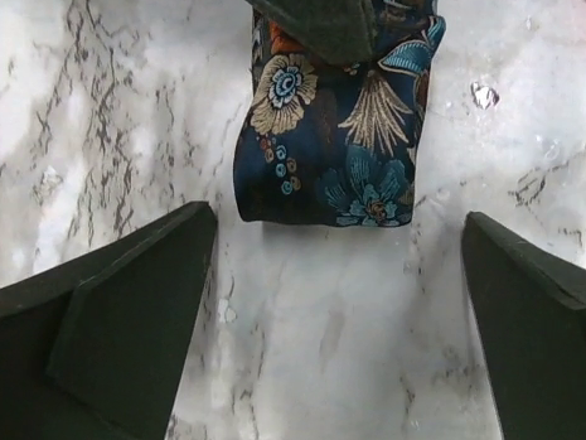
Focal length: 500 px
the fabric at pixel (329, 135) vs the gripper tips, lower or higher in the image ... higher
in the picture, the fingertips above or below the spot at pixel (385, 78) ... below
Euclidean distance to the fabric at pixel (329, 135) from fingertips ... 3.9 cm
